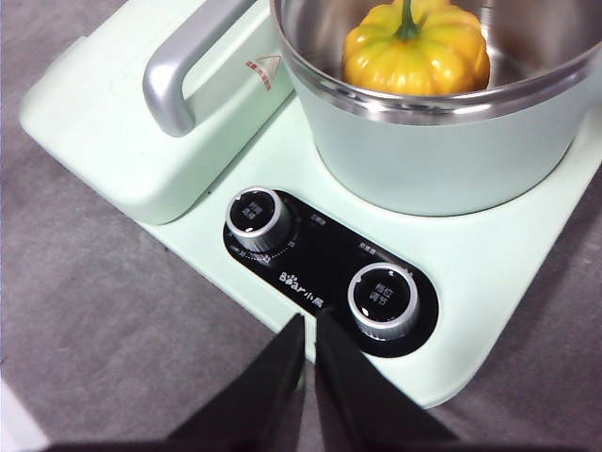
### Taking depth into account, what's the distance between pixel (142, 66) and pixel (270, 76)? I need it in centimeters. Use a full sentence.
The distance of pixel (142, 66) from pixel (270, 76) is about 9.5 cm.

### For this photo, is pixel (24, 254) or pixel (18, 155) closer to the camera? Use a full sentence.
In the depth comparison of pixel (24, 254) and pixel (18, 155), the closer one is pixel (24, 254).

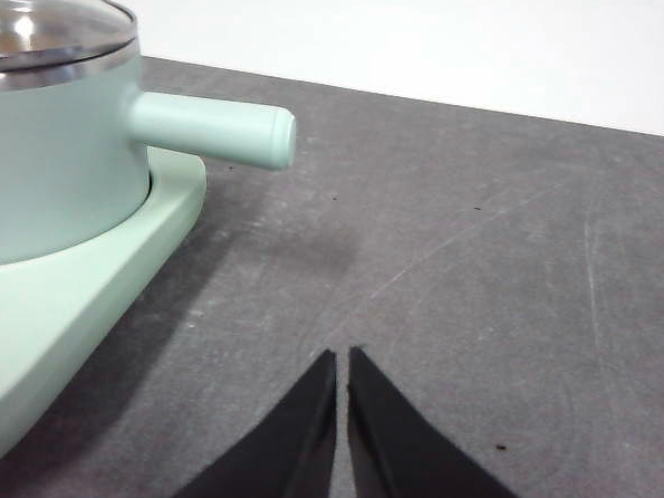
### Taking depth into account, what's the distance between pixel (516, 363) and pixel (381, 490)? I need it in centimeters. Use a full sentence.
The distance of pixel (516, 363) from pixel (381, 490) is about 23.9 cm.

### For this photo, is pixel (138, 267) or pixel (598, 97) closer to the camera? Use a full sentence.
In the depth comparison of pixel (138, 267) and pixel (598, 97), the closer one is pixel (138, 267).

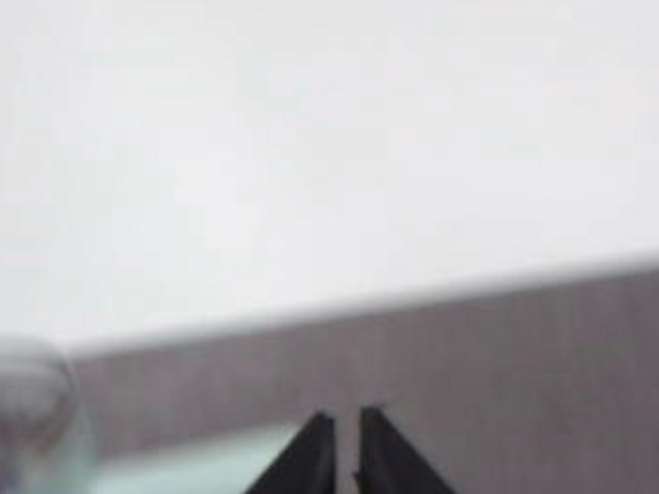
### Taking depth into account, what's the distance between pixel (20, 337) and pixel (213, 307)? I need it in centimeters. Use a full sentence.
The distance of pixel (20, 337) from pixel (213, 307) is about 19.4 cm.

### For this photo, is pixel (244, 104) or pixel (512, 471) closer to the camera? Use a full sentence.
In the depth comparison of pixel (244, 104) and pixel (512, 471), the closer one is pixel (512, 471).

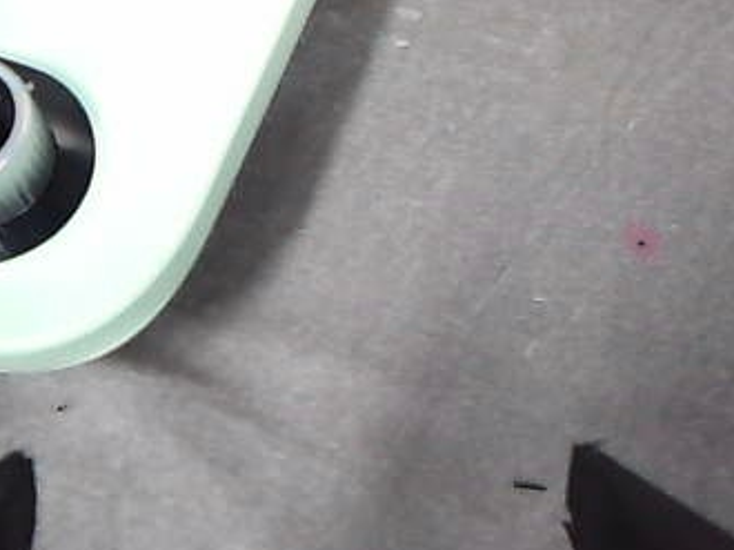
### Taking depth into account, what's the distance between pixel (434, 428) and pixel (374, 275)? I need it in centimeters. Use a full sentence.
The distance of pixel (434, 428) from pixel (374, 275) is about 4.5 cm.

